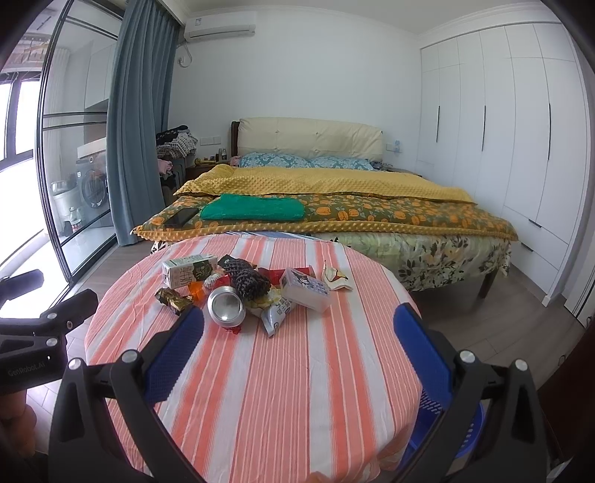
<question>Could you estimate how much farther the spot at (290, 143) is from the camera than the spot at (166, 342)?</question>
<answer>87.3 inches</answer>
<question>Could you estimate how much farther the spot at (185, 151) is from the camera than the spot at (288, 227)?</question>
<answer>51.3 inches</answer>
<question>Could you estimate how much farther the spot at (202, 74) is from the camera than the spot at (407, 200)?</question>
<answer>34.1 inches</answer>
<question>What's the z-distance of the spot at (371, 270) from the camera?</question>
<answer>21.4 inches</answer>
